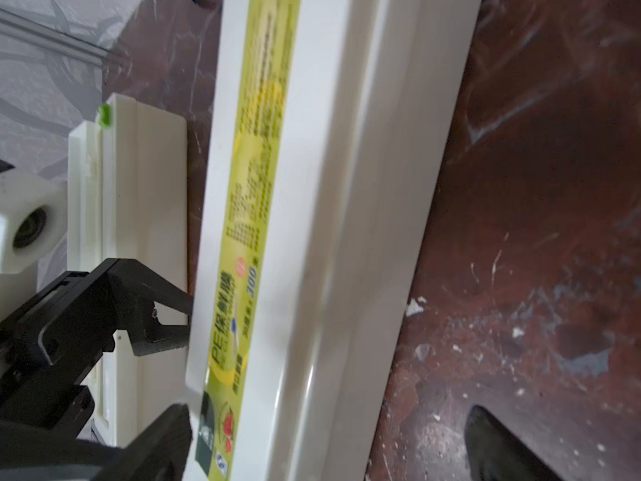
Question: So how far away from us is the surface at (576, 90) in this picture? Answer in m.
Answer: Depth: 0.129 m.

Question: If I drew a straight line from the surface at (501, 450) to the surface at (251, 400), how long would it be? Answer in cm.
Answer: Just about 9.2 cm.

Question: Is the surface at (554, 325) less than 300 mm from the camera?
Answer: Yes

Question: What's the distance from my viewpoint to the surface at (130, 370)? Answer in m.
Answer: Estimated at 0.320 m.

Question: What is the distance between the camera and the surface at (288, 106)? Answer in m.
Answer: It's 0.114 m away.

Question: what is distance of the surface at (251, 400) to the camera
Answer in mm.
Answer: I'd estimate 129 mm.

